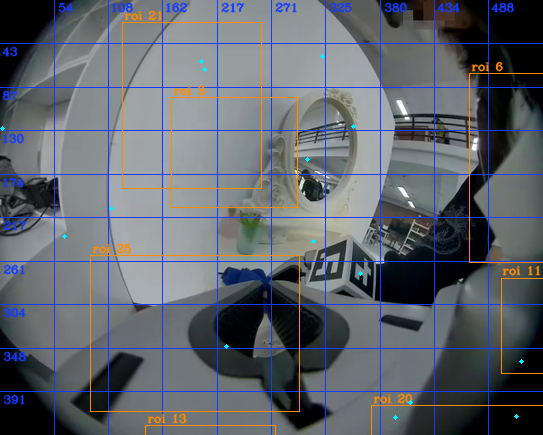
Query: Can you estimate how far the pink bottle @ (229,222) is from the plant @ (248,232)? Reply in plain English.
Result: The plant @ (248,232) and the pink bottle @ (229,222) sit about 12.8 cm from each other.
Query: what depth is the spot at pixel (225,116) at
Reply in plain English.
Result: The picture puts the spot at pixel (225,116) at a depth of 41.7 cm.
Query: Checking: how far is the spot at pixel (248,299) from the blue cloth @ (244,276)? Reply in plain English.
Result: distance from the spot at pixel (248,299) to the blue cloth @ (244,276) is roughly 17.4 cm
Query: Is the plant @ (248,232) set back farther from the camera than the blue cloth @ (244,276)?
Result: yes
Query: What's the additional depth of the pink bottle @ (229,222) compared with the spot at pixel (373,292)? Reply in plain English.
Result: The extra depth of the pink bottle @ (229,222) over the spot at pixel (373,292) is 33.7 cm.
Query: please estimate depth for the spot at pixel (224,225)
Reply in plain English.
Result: Relative to the camera, the spot at pixel (224,225) sits at a depth of 44.7 cm.
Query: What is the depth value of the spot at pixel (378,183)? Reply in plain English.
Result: The picture puts the spot at pixel (378,183) at a depth of 92.1 cm.
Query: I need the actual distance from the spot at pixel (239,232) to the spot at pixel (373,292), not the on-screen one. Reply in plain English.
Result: The spot at pixel (373,292) lies at a distance from the spot at pixel (239,232) of about 32.9 cm.
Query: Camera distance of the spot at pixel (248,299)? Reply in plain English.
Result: Looking through the camera, the spot at pixel (248,299) is about 8.1 cm away.
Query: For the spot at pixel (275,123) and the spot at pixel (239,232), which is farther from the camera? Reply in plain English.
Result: As for the spot at pixel (275,123) and the spot at pixel (239,232), the farther away is the spot at pixel (275,123).
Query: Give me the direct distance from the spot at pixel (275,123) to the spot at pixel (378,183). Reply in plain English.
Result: Going straight from the spot at pixel (275,123) to the spot at pixel (378,183) covers 105.4 cm.
